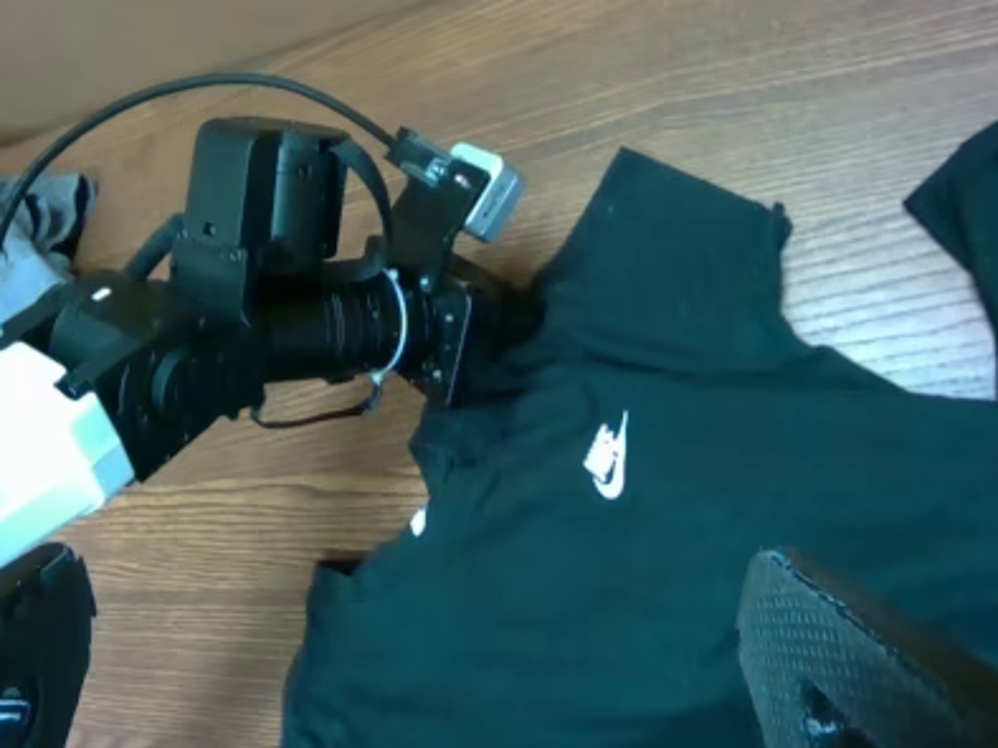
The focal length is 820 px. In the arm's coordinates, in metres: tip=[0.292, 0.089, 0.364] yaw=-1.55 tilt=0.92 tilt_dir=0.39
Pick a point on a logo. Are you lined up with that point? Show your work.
Logo: pixel (609, 452)
Where the gripper would land if it went straight down: (740, 632)
Error right in the image ≈ -0.058 m
Error up in the image ≈ 0.095 m
Image right, in the arm's axes = (cos(yaw), sin(yaw)) = (cos(-1.55), sin(-1.55)) = (0.021, -1.000)
Image up, in the arm's axes = (-sin(yaw), cos(yaw)) = (1.000, 0.021)
Move = error right * image right + error up * image up = -0.058 * (0.021, -1.000) + 0.095 * (1.000, 0.021) = (0.094, 0.060) m
Target = tip + move = (0.292, 0.089) + (0.094, 0.060) = (0.386, 0.149) m
Length of the move = sqrt(0.094^2 + 0.060^2) = 0.112 m
Lined up (within 0.02 m)? 0.112 >= 0.02, so no
